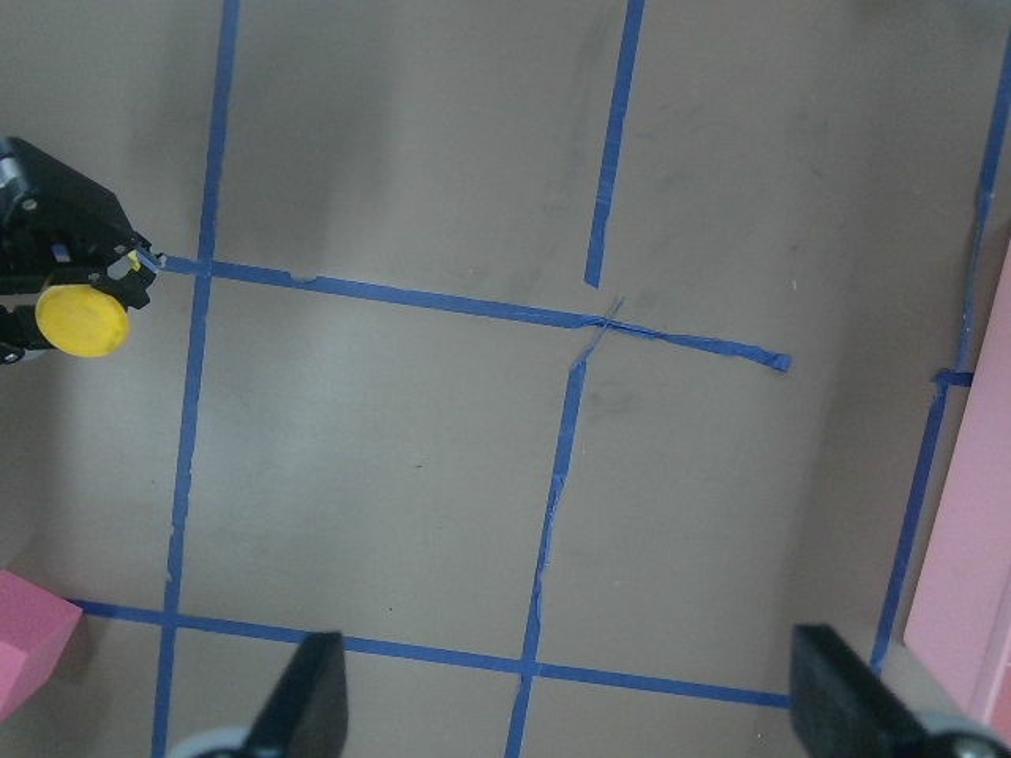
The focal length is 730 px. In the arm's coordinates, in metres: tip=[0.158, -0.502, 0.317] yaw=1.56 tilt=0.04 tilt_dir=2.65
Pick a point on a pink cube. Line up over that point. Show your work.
Pink cube: pixel (37, 619)
Spot straight below the gripper: (523, 436)
Offset right in the image ~ -0.309 m
Offset up in the image ~ -0.108 m
Image right, in the arm's axes = (cos(yaw), sin(yaw)) = (cos(1.56), sin(1.56)) = (0.011, 1.000)
Image up, in the arm's axes = (-sin(yaw), cos(yaw)) = (-1.000, 0.011)
Move = offset right * image right + offset up * image up = -0.309 * (0.011, 1.000) + (-0.108) * (-1.000, 0.011) = (0.105, -0.310) m
Target = tip + move = (0.158, -0.502) + (0.105, -0.310) = (0.263, -0.812) m
Length of the move = sqrt(0.105**2 + (-0.310)**2) = 0.327 m
Lined up to begin with (within 0.02 m)? 0.327 >= 0.02, so no
